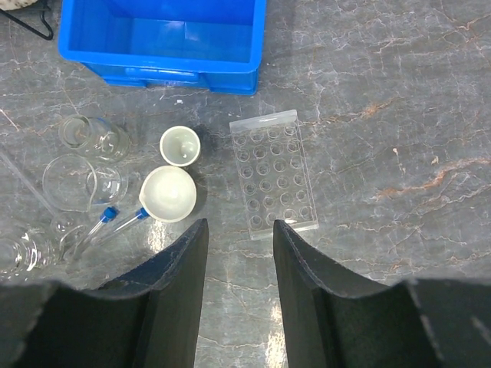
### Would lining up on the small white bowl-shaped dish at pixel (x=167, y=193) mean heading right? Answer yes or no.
No

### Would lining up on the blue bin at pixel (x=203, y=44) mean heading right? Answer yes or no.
No

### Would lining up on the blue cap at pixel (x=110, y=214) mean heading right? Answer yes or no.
No

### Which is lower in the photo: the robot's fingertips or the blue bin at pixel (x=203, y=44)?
In the photo, the robot's fingertips appear lower than the blue bin at pixel (x=203, y=44).

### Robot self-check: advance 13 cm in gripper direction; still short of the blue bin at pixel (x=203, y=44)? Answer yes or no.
Yes

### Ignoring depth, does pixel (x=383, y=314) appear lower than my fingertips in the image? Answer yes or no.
Yes.

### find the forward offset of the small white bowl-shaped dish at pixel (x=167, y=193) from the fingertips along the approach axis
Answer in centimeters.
Roughly 14.0 cm ahead of the tips.

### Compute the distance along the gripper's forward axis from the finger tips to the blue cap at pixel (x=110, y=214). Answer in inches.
5.0 in.

